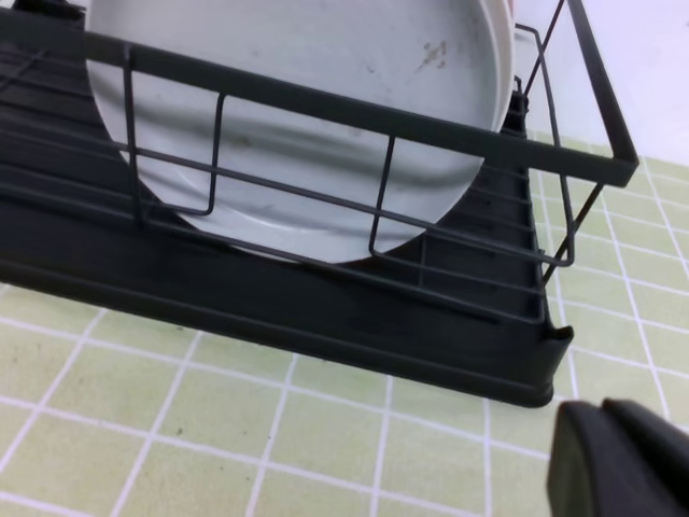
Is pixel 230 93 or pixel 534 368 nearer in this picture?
pixel 230 93

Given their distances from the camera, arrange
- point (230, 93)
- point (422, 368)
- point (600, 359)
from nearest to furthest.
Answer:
point (230, 93) → point (422, 368) → point (600, 359)

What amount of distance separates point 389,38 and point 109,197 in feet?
0.561

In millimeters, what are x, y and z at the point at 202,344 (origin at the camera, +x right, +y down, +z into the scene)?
(-62, 32, 310)

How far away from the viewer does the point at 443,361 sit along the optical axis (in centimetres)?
31.4

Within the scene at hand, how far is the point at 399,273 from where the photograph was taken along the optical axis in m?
0.353

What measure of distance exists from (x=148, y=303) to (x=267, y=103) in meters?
0.115

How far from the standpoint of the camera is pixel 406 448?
0.285 m

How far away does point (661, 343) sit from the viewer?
1.228 feet

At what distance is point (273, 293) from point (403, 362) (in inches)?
2.88

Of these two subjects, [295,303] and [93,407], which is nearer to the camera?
[93,407]

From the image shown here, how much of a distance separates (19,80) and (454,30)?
291 millimetres

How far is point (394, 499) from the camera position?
26.6 centimetres

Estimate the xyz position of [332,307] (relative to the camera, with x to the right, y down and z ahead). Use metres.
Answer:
(-0.001, 0.015, 0.329)

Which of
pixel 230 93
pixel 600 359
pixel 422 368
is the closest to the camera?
pixel 230 93

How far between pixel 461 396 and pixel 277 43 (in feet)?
0.623

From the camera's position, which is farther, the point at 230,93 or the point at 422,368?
the point at 422,368

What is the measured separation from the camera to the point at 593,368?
0.347m

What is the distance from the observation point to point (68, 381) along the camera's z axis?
282mm

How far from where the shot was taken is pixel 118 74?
302mm

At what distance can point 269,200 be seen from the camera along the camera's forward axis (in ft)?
1.157

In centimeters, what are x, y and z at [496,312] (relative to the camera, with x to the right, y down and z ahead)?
(8.3, 1.8, 33.4)

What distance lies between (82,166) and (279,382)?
6.99 inches
